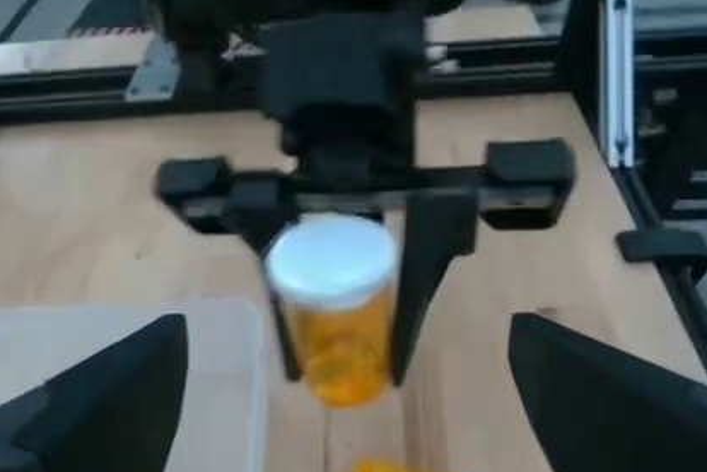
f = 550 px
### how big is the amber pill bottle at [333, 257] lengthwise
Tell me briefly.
Approximately 75 mm.

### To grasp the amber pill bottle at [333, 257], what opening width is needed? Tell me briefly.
Probably around 37 mm.

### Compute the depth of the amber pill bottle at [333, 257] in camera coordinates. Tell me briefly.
192 mm, roughly.

